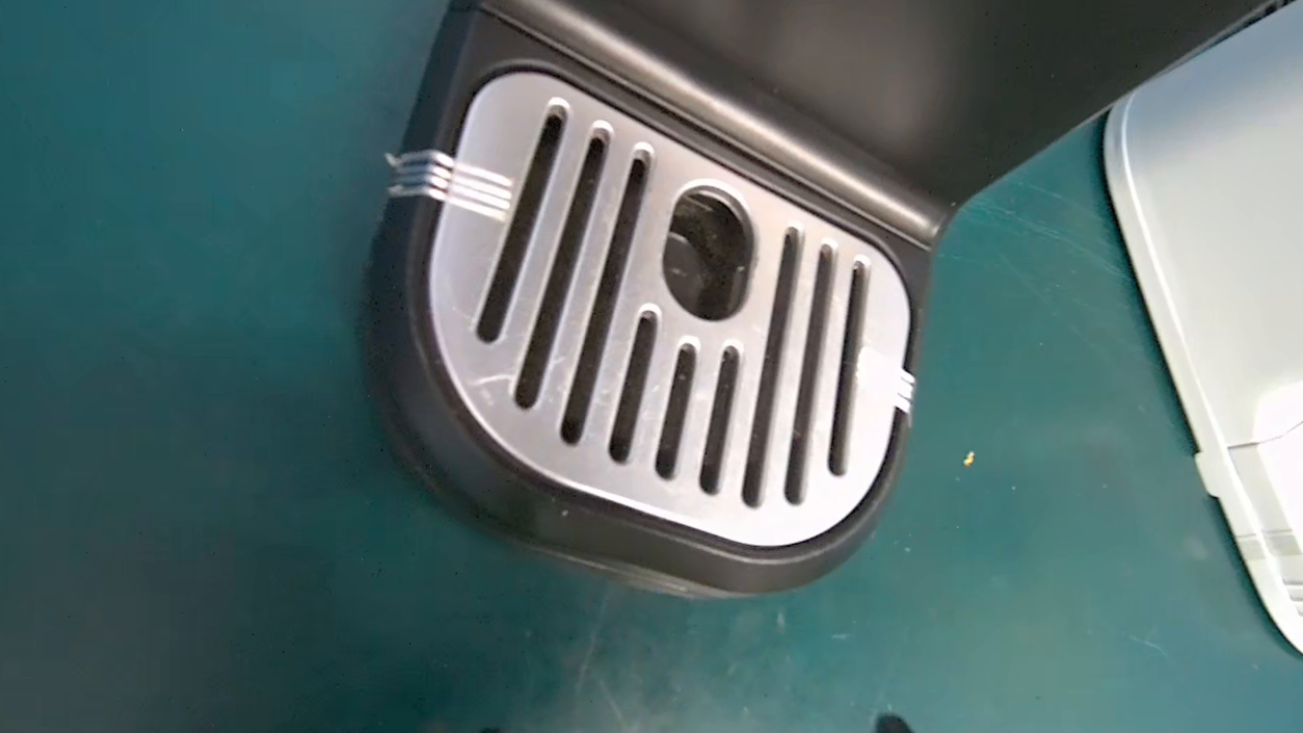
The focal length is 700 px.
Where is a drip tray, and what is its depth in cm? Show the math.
Pixel: (670, 331)
Endpoints: (440, 219), (888, 455)
Size in the image = √((888 - 440)² + (455 - 219)²) = 506 px
Actual size ≈ 10.0 cm
Distance = focal length × actual size / size in the image = 700 × 10.0 / 506 = 13.8 cm
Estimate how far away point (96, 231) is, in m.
0.110
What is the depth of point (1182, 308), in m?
0.213
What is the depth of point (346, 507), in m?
0.117
